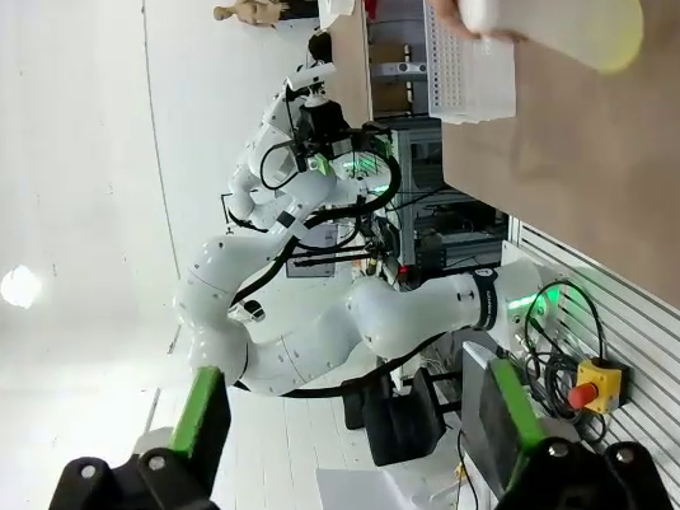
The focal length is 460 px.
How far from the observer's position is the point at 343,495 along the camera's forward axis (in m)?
1.26

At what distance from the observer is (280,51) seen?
148.46 inches

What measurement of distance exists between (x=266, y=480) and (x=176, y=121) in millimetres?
2978

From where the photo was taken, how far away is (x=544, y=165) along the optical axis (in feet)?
2.04

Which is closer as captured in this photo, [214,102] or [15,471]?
[15,471]

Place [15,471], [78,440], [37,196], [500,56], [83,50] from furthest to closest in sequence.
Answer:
[37,196]
[83,50]
[78,440]
[15,471]
[500,56]

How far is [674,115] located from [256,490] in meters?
2.68

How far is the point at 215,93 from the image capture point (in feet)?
12.32

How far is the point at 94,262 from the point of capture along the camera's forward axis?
153.80 inches

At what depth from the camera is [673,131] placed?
368 millimetres

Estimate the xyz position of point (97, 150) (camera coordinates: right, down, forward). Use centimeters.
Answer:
(-216.0, -92.2, 363.3)

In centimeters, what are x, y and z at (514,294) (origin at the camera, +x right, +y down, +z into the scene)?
(34.7, 7.9, 87.1)

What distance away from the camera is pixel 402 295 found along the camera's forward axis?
2.815ft

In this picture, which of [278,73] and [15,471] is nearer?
[15,471]

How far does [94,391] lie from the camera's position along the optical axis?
10.496ft

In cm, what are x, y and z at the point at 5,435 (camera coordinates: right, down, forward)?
(-246.1, 134.7, 257.1)

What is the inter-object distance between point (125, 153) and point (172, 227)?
80.3 cm

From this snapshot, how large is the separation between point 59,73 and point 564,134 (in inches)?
165.38

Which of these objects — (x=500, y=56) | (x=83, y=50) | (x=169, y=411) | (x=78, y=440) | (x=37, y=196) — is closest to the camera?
(x=500, y=56)

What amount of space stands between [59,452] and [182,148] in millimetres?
2691

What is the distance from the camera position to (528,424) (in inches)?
4.00

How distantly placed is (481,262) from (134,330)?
3309 millimetres
